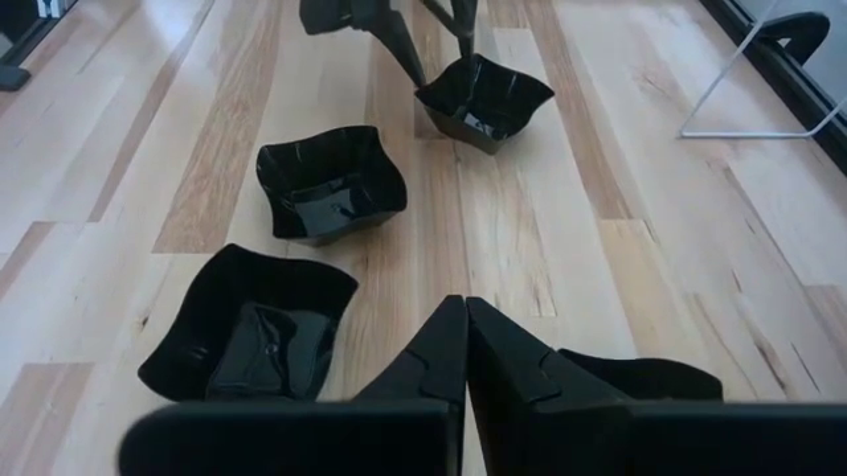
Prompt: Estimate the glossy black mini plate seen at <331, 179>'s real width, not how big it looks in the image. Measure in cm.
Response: 9.2 cm

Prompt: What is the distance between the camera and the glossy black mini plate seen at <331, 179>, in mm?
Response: 325 mm

